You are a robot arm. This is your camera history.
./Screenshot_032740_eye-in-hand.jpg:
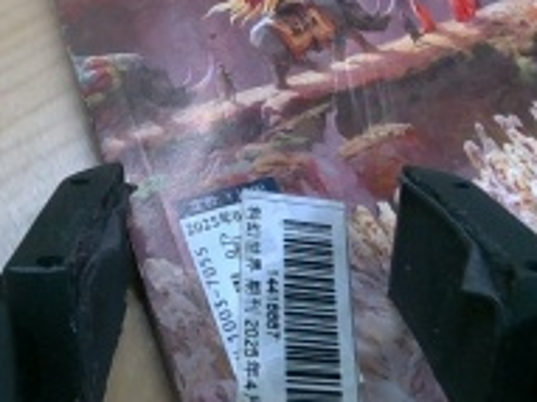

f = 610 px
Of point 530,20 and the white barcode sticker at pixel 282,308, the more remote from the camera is point 530,20.
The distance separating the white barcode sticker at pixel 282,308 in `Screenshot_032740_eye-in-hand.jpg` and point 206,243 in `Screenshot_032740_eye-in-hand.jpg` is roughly fifteen millimetres.
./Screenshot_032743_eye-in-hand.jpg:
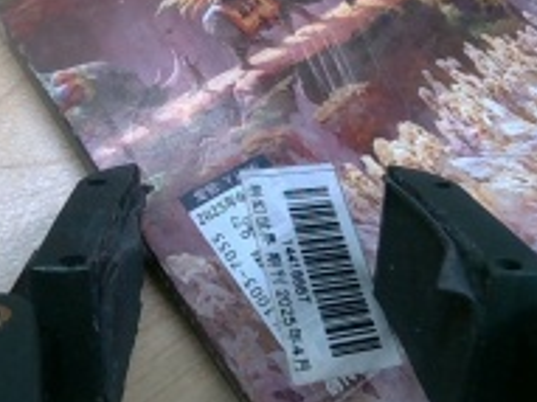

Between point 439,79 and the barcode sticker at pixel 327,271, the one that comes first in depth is the barcode sticker at pixel 327,271.
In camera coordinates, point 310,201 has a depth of one hundred four millimetres.
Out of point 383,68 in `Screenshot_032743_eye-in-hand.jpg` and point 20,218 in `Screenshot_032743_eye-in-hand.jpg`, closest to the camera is point 20,218 in `Screenshot_032743_eye-in-hand.jpg`.
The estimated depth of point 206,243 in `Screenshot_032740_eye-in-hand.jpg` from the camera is ninety-five millimetres.
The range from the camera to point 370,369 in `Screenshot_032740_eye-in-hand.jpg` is one hundred four millimetres.
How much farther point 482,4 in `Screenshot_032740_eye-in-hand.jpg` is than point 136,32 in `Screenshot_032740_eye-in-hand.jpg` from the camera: thirty-three millimetres.
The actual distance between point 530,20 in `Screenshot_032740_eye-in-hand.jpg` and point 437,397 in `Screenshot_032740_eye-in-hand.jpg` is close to ninety-six millimetres.
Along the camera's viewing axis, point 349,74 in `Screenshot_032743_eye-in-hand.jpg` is one hundred twenty-eight millimetres out.
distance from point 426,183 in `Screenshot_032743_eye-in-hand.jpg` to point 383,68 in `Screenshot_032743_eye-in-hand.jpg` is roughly forty-nine millimetres
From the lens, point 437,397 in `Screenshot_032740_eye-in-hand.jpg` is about one hundred three millimetres away.
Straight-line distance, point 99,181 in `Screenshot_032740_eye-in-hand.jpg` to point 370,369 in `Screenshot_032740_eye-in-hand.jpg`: fifty-four millimetres.
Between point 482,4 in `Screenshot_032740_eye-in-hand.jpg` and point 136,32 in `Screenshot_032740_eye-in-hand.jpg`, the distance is eighty-three millimetres.
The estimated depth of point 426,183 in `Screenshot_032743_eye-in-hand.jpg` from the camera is ninety-one millimetres.
